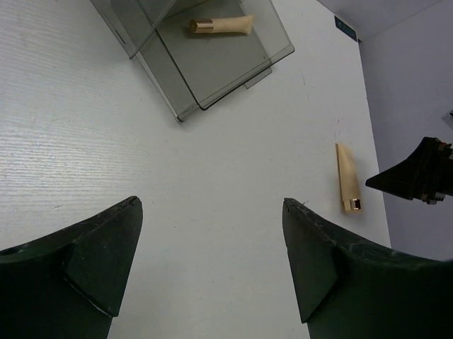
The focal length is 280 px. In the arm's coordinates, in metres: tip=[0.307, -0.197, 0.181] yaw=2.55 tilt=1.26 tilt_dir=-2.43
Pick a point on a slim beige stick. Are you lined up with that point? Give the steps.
Slim beige stick: at (219, 26)
Going straight down, the gripper lands at: (107, 224)
Offset right in the image ≈ 0.110 m
Offset up in the image ≈ 0.280 m
Image right, in the arm's axes = (cos(yaw), sin(yaw)) = (cos(2.55), sin(2.55)) = (-0.830, 0.558)
Image up, in the arm's axes = (-sin(yaw), cos(yaw)) = (-0.558, -0.830)
Move = offset right · image right + offset up · image up = 0.110 · (-0.830, 0.558) + 0.280 · (-0.558, -0.830) = (-0.248, -0.171) m
Target = tip + move = (0.307, -0.197) + (-0.248, -0.171) = (0.059, -0.368) m
Length of the move = √((-0.248)² + (-0.171)²) = 0.301 m
Lined up (within 0.02 m)? 0.301 ≥ 0.02, so no
